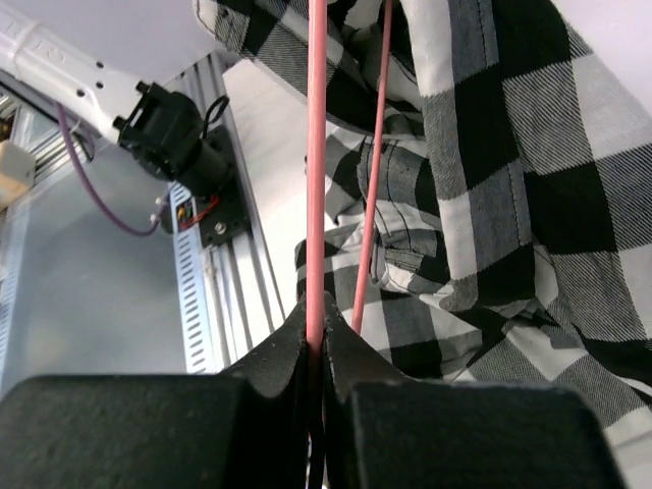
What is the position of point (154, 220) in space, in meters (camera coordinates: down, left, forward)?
(-0.038, 0.241, 0.558)

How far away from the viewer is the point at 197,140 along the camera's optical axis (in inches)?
18.23

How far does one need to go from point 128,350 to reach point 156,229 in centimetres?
17.1

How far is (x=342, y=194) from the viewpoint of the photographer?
38.8 cm

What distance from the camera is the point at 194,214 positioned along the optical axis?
54.1cm

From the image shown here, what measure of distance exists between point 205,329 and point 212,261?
86 millimetres

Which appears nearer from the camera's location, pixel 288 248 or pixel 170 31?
pixel 288 248

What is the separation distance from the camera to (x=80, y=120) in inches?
28.40

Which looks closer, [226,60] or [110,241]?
[110,241]

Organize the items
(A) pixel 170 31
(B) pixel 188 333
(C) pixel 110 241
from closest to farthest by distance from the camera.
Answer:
1. (B) pixel 188 333
2. (C) pixel 110 241
3. (A) pixel 170 31

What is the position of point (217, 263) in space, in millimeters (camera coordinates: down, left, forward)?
(19, 132, 485)

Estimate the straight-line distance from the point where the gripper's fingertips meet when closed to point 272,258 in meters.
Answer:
0.309

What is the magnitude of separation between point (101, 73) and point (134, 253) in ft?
0.843

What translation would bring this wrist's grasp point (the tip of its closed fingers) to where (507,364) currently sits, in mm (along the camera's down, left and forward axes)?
(58, -125, 116)

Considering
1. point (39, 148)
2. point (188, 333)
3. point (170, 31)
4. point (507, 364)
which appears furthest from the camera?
point (39, 148)

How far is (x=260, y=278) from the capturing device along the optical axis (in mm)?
447

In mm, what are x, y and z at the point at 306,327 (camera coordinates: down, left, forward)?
(22, 5, 108)

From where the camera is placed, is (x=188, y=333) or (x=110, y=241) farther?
(x=110, y=241)

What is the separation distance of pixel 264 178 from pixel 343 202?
164 mm

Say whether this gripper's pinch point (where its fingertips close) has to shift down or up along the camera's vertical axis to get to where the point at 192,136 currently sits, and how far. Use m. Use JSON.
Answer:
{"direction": "up", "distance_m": 0.145}

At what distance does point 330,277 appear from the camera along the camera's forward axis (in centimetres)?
35.7

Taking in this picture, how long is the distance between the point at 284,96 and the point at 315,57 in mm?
509

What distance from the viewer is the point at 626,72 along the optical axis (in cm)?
35.6

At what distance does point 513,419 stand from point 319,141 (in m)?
0.074

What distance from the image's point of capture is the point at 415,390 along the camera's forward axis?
0.034 metres

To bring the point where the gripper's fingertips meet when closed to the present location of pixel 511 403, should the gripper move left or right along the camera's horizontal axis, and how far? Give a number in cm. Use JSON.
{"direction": "right", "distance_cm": 1.9}

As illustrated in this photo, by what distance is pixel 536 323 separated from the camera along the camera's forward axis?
0.264 m
